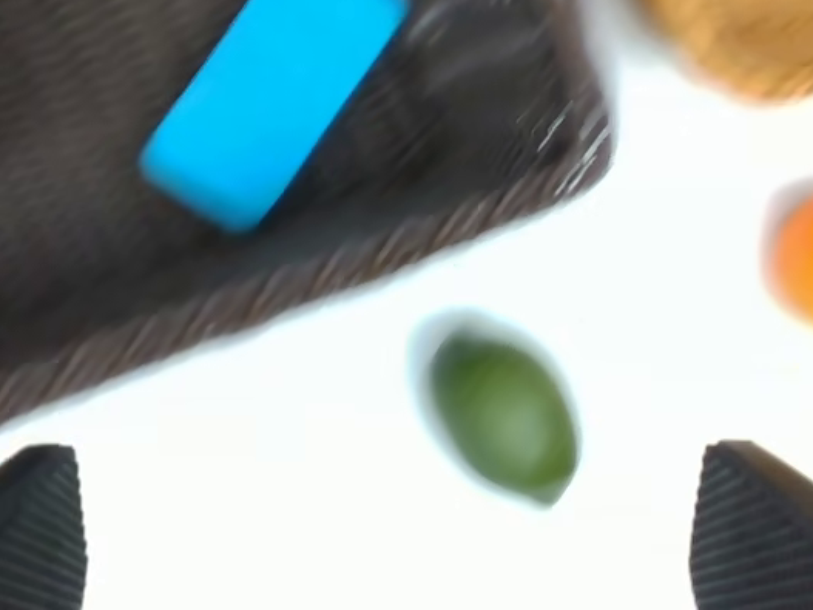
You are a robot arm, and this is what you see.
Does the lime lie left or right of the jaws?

right

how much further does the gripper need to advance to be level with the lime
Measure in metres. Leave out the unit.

0.193

